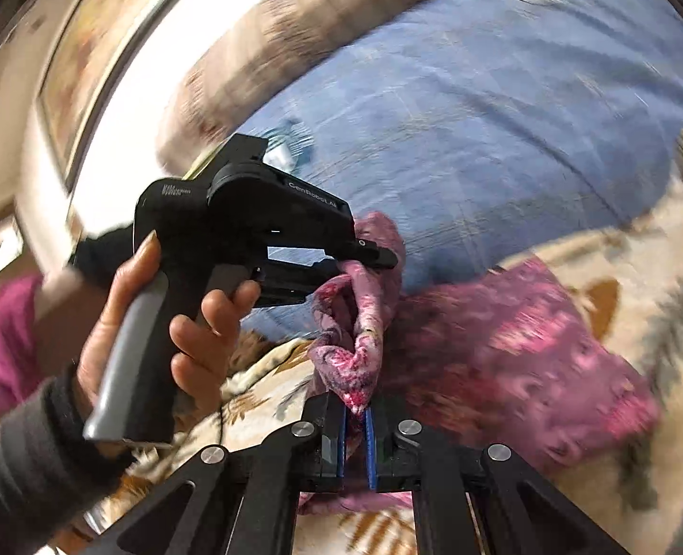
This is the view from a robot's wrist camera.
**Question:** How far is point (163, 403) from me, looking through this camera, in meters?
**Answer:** 0.095m

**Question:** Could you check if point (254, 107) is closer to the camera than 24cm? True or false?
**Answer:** false

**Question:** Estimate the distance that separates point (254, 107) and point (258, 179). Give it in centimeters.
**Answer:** 46.4cm

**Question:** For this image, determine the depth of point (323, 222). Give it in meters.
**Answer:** 0.158m

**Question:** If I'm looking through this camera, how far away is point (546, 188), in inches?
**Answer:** 11.5in

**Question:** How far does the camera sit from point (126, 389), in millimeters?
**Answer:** 88mm

